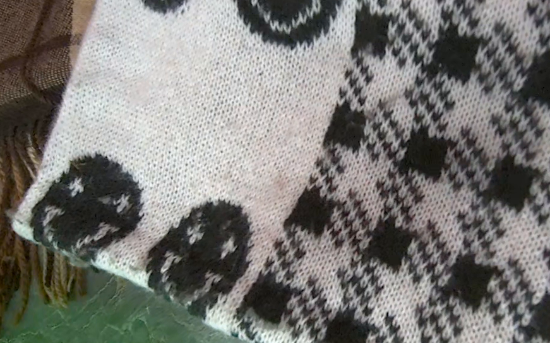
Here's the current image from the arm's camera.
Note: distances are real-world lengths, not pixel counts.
| d(the point at <148, 173>, the point at <490, 234>) | 18.3 centimeters |
| the point at <422, 273> z-depth | 17.4 centimeters |
| dist the point at <422, 273> to the point at <215, 190> | 11.5 centimeters |
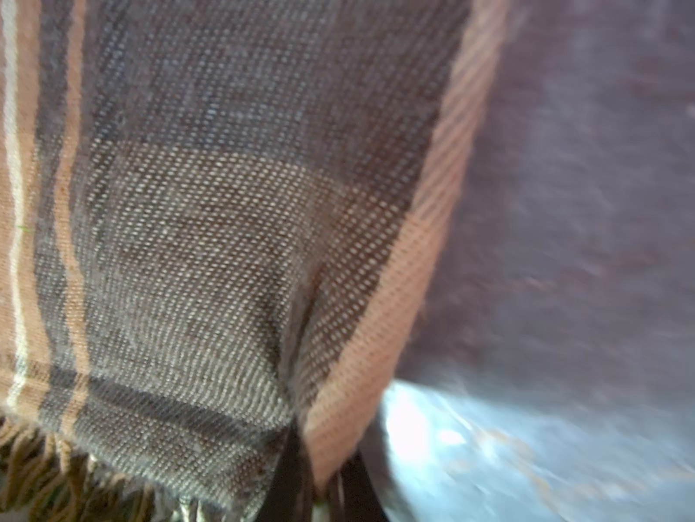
| d(the point at <625, 403>, the point at <277, 370>) | 10.4 centimeters |
| the point at <665, 94> z-depth | 7.9 centimeters |
| dist the point at <594, 158> to the point at <665, 94> | 1.9 centimeters |
